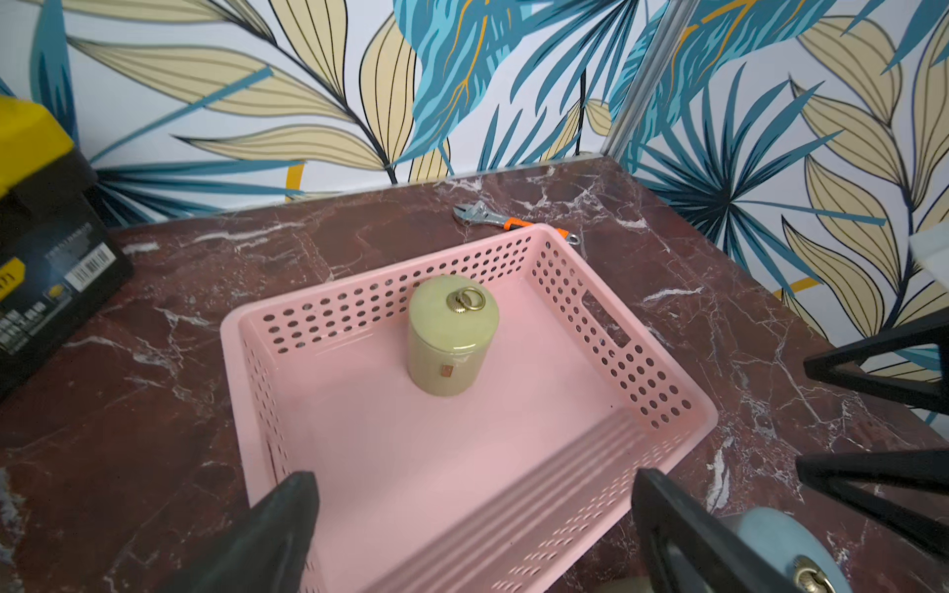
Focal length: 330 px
Input: Is the basket located at (472, 488) less than 100 mm from where the fingers end?
Options: Yes | No
Output: No
Input: How far apart are the fingertips and the pale green tea canister located at (452, 307)?
Options: 21 mm | 92 mm | 192 mm | 44 mm
Output: 192 mm
